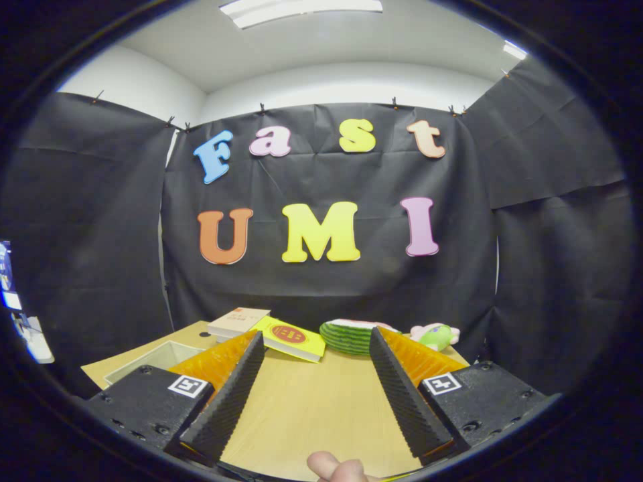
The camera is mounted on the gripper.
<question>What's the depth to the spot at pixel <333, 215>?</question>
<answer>about 98.7 cm</answer>
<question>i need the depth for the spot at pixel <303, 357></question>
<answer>about 61.6 cm</answer>
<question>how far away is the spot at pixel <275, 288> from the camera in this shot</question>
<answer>about 96.0 cm</answer>
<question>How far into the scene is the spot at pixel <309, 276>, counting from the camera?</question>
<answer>about 96.2 cm</answer>
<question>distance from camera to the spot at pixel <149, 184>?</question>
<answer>about 91.0 cm</answer>
